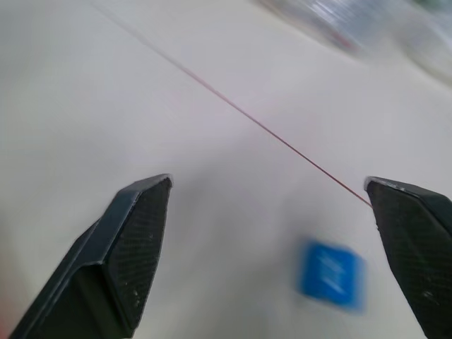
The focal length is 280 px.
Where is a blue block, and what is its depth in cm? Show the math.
Position in the image: (332, 277)
Edge pixels: (327, 300), (340, 248)
Apparent size = √((340 - 327)² + (300 - 248)²) = 54 px
Real size ≈ 2.6 cm
Distance = focal length · real size / apparent size = 280 · 2.6 / 54 = 13.5 cm
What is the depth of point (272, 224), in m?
0.15
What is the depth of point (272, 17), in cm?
28.8
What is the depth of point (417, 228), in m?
0.07
